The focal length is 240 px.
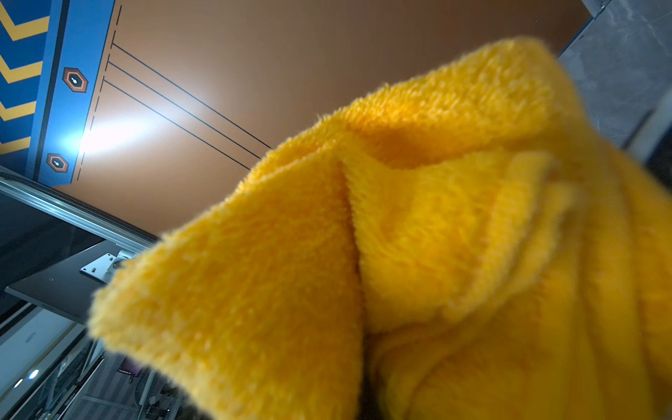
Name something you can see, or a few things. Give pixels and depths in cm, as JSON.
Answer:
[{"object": "cloth", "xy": [436, 254], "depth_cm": 5.5}]

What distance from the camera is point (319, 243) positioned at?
5.9 cm

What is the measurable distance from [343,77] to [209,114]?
0.997ft

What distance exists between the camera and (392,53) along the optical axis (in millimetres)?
497

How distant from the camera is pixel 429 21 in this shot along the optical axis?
47.7 cm

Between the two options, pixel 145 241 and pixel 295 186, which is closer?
pixel 295 186

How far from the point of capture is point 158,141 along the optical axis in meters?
0.542

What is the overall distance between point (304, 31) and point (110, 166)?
537mm

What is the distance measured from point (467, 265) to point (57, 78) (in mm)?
773

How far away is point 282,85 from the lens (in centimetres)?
50.9

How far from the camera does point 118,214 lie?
0.615m

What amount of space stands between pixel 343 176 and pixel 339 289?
27 mm

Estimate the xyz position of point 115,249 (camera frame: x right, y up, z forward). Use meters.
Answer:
(-0.633, -0.124, 0.698)

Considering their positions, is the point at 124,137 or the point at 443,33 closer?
the point at 443,33

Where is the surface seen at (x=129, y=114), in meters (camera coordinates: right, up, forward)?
(-0.436, 0.184, 0.514)

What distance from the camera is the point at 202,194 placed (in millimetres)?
605

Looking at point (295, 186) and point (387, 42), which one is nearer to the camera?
point (295, 186)

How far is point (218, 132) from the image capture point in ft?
1.775
